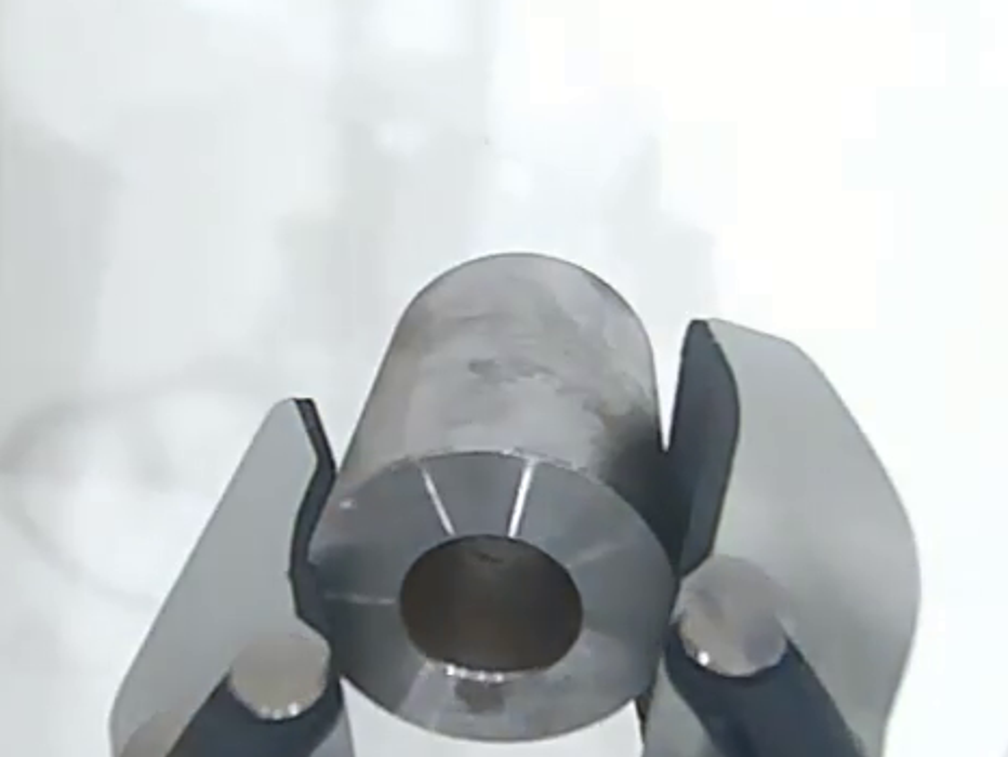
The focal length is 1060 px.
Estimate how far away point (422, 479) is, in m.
0.098
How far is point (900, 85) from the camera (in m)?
0.220
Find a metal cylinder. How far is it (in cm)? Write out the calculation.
Pixel: (492, 541)
Edges: (327, 506), (668, 488)
Size in pixels = sqrt((668 - 327)**2 + (506 - 488)**2) = 341 px
Real size ~ 3.2 cm
Distance from the camera = focal length * real size / size in pixels = 1060 * 3.2 / 341 = 9.9 cm
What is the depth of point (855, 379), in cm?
24.2
